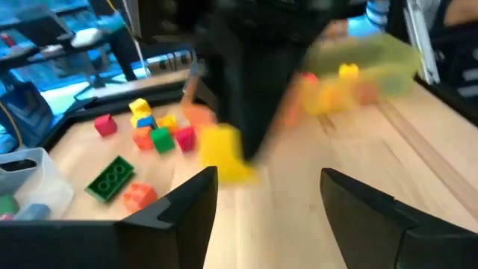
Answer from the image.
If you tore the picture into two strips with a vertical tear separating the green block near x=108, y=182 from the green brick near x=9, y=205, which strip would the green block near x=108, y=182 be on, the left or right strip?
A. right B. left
A.

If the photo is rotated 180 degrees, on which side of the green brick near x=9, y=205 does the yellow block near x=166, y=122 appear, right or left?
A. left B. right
A.

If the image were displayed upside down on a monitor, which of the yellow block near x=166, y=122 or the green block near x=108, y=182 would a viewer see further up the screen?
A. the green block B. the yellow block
A.

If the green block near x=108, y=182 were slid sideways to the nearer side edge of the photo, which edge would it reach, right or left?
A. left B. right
A.

